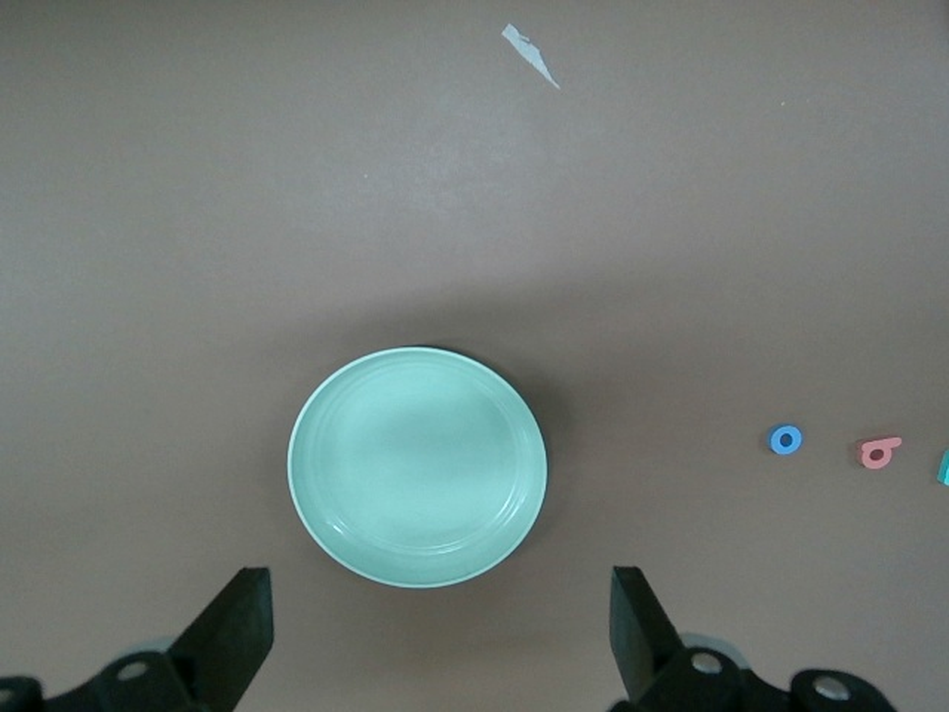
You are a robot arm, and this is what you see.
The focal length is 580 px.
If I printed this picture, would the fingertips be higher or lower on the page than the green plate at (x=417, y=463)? The fingertips are lower in the picture.
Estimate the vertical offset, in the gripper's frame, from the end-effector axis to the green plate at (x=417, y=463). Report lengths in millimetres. Shift 45 mm down.
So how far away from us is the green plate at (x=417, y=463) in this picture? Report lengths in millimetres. Looks like 464 mm.
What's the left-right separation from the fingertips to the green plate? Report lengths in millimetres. My estimate is 40 mm to the left.
